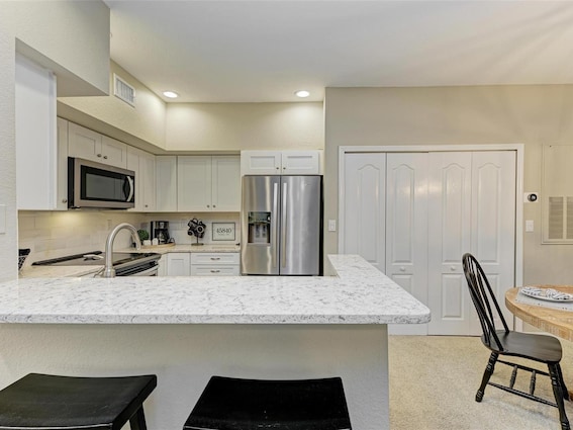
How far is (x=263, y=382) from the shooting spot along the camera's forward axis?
105 cm

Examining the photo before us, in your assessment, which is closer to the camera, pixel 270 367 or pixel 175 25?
pixel 270 367

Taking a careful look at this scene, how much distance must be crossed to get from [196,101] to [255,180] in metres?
1.18

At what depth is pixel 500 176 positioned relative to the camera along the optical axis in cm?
322

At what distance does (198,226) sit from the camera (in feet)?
14.1

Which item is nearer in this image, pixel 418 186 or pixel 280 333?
pixel 280 333

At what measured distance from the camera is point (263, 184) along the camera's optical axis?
3585mm

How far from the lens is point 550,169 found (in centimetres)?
316

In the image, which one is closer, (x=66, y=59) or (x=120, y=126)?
(x=66, y=59)

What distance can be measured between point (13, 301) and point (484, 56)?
3.32m

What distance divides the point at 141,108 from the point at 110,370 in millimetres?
2738

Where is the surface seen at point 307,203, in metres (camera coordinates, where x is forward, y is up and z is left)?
(3.52, 0.12, -0.23)

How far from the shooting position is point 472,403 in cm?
209

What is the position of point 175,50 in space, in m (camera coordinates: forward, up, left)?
(2.60, 1.30, 0.87)

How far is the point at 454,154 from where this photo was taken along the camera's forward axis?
3.27 metres

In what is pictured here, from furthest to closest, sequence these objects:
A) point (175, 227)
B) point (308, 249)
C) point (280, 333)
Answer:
point (175, 227) > point (308, 249) > point (280, 333)

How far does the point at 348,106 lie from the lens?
11.0ft

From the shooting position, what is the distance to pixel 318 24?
2.22 m

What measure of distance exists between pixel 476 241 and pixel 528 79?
5.34ft

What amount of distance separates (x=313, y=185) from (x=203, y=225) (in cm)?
167

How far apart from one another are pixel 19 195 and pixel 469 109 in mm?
3638

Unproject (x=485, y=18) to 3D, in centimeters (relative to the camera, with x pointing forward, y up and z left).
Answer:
(210, 129, -131)

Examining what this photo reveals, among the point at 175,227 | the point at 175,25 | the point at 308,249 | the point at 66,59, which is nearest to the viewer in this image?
the point at 66,59
